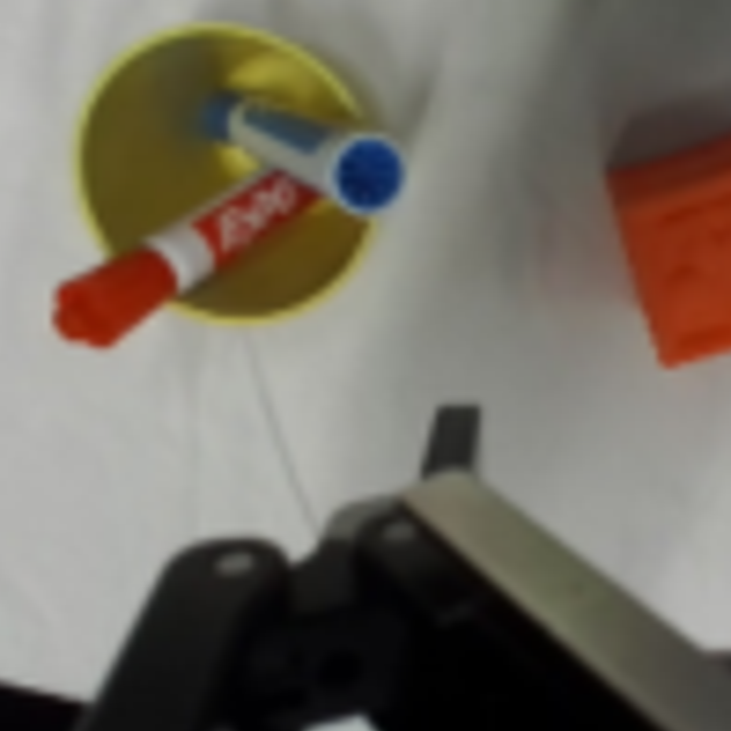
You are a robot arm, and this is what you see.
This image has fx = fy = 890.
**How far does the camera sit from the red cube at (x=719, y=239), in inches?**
10.1 in.

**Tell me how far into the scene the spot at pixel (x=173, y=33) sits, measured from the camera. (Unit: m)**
0.232 m.

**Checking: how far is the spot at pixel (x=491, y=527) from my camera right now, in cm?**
10.2 cm.

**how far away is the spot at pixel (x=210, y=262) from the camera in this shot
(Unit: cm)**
25.6 cm.

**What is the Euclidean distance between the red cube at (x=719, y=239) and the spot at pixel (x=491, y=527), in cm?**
18.9 cm.

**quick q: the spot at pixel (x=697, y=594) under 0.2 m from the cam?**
No.

